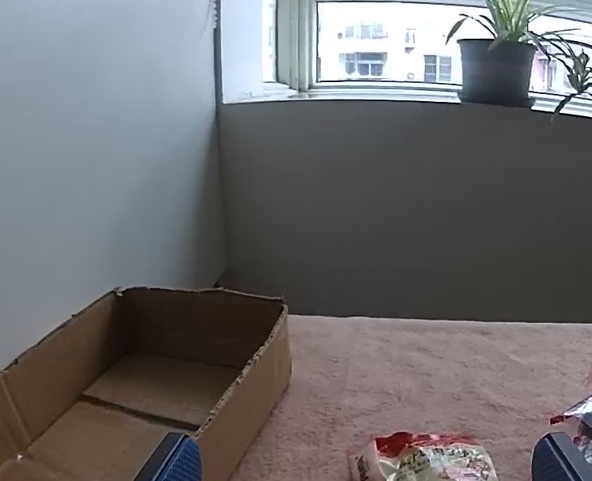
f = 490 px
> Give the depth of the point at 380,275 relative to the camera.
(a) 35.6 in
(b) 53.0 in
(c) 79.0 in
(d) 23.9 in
(a)
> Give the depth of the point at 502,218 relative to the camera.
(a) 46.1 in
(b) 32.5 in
(b)
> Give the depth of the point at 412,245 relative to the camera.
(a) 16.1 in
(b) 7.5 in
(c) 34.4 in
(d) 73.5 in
(c)
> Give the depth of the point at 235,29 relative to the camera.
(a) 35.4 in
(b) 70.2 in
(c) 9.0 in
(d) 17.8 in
(a)
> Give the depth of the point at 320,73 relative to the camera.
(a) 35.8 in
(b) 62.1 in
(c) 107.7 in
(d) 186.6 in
(b)
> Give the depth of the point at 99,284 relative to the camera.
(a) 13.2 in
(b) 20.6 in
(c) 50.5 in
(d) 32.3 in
(b)
